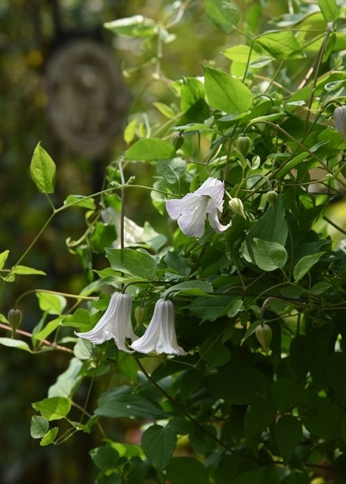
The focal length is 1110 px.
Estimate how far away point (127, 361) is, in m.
0.88
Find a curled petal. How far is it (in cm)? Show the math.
Pixel: (182, 205)
Opposite edges: (167, 211), (200, 197)
Size in pixels = sqrt((200 - 167)**2 + (211 - 197)**2) = 36 px
Real size ~ 2.4 cm
Distance from the camera = focal length * real size / size in pixels = 1110 * 2.4 / 36 = 74.0 cm
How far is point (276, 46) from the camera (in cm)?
83.2
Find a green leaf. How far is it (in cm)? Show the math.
Pixel: (126, 405)
Opposite edges: (97, 400), (166, 414)
Size in pixels = sqrt((166 - 97)**2 + (414 - 400)**2) = 70 px
Real size ~ 5.5 cm
Distance from the camera = focal length * real size / size in pixels = 1110 * 5.5 / 70 = 87.2 cm
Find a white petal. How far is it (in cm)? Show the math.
Pixel: (168, 332)
Opposite edges: (167, 300), (169, 354)
Size in pixels = sqrt((169 - 167)**2 + (354 - 300)**2) = 54 px
Real size ~ 3.5 cm
Distance from the camera = focal length * real size / size in pixels = 1110 * 3.5 / 54 = 71.9 cm
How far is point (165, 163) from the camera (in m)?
0.80
